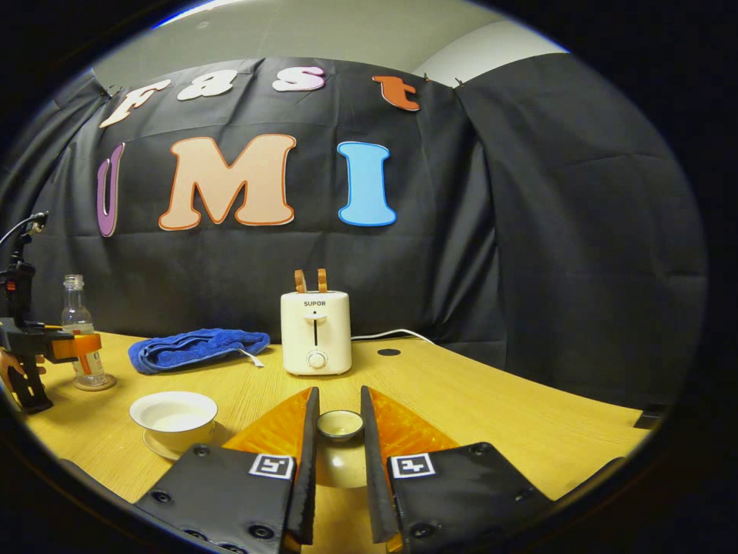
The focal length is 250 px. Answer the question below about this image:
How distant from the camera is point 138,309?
0.491 metres

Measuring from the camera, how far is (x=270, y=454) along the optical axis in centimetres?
6.1

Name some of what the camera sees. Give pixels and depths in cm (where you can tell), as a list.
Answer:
- blue towel (195,348)
- white teacup (173,412): 15.3 cm
- white toaster (315,331): 42.7 cm
- teacup lid (339,425): 10.1 cm
- wooden table (503,408): 26.0 cm

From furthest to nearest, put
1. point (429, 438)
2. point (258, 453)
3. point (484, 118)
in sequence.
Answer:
point (484, 118), point (429, 438), point (258, 453)

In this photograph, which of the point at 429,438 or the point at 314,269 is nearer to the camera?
the point at 429,438

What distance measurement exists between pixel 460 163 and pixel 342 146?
16.26 inches

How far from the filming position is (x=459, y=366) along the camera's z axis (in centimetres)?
46.2

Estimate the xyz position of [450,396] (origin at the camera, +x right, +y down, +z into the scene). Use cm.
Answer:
(12.8, 20.3, 32.4)

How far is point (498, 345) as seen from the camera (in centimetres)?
68.3

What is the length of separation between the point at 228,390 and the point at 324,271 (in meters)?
0.344

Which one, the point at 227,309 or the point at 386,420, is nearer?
the point at 386,420

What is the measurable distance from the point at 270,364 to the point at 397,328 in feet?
1.277

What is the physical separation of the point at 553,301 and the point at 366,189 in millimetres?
644

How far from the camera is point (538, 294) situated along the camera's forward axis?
1.882ft

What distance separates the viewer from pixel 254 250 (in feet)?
2.010

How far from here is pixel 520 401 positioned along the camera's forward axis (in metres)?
0.268

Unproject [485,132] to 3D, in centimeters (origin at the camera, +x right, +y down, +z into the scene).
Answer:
(47.2, -63.3, 73.9)

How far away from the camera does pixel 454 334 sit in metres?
0.748
